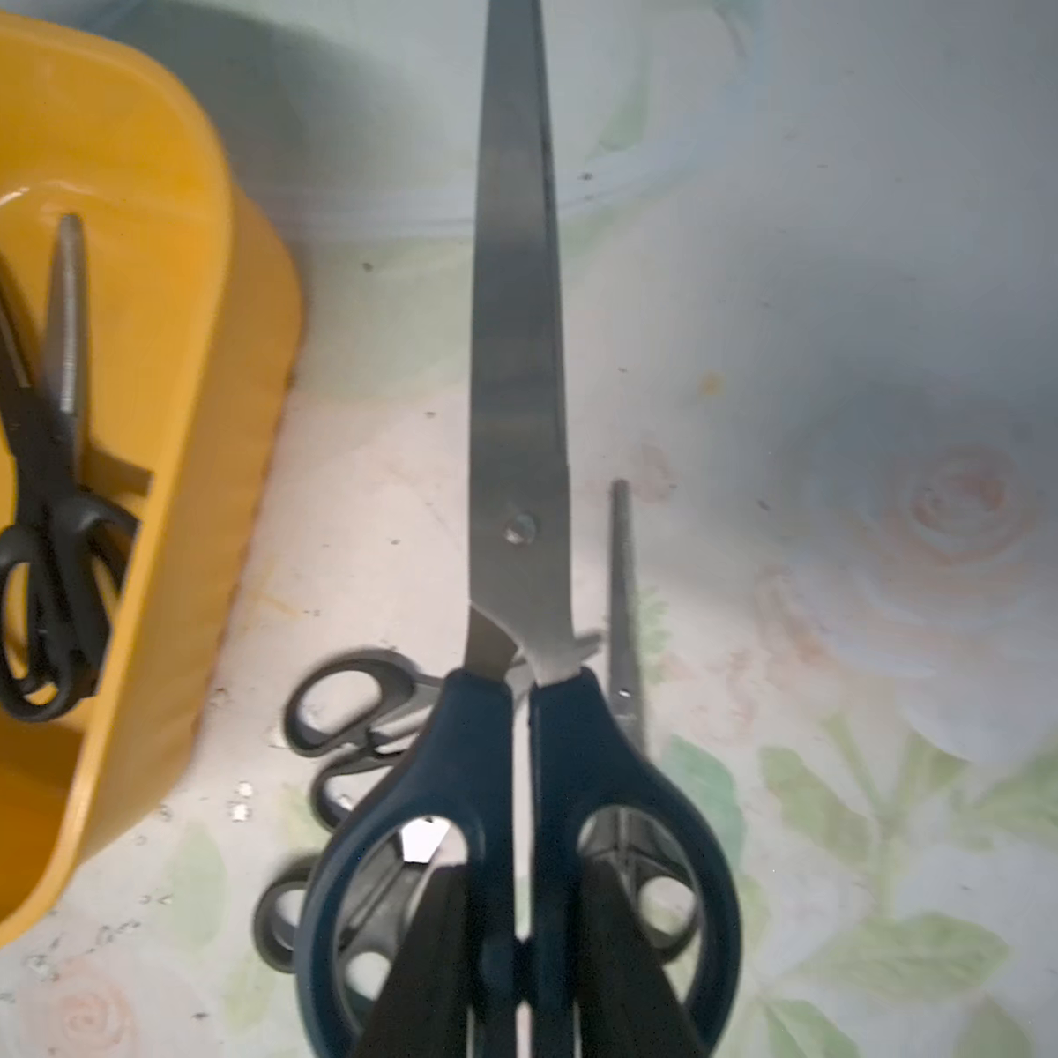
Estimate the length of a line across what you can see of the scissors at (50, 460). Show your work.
Actual size ≈ 15.5 cm
Edge pixels: (50, 280), (52, 718)
Apparent size = sqrt((52 - 50)^2 + (718 - 280)^2) = 438 px
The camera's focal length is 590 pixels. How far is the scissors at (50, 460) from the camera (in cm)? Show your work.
Depth = focal length * actual size / apparent size = 590 * 15.5 / 438 = 20.9 cm
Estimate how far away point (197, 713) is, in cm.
22.3
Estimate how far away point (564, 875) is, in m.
0.079
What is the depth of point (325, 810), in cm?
22.3
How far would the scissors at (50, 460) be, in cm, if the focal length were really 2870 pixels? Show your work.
Depth = focal length * actual size / apparent size = 2870 * 15.5 / 438 = 101.6 cm
